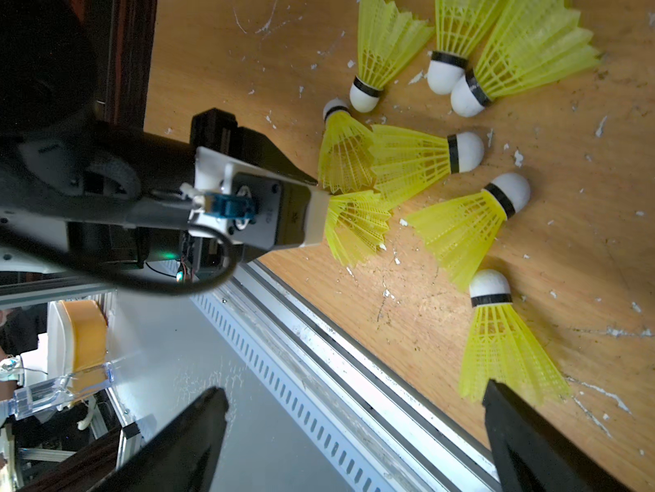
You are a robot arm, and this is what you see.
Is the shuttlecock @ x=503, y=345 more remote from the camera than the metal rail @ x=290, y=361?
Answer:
no
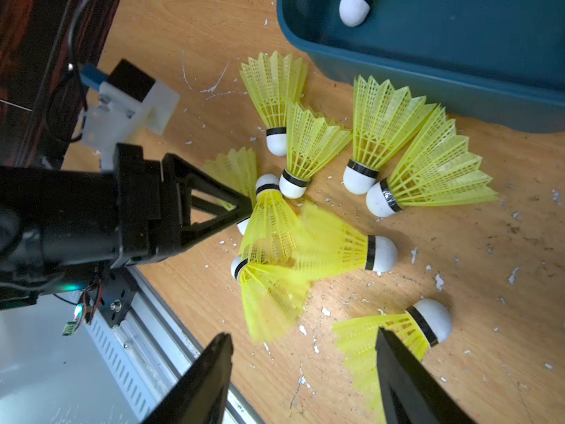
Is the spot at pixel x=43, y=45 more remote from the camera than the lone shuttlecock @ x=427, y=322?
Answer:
yes
